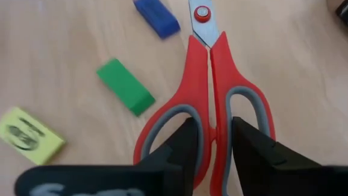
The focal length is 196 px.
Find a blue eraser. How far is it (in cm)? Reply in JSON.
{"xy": [157, 15], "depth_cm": 17.4}
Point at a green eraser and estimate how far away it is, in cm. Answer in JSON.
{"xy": [125, 85], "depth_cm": 14.6}
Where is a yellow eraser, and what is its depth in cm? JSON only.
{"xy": [29, 135], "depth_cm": 12.6}
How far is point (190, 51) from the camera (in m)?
0.114
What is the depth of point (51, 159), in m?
0.128
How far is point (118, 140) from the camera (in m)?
0.136
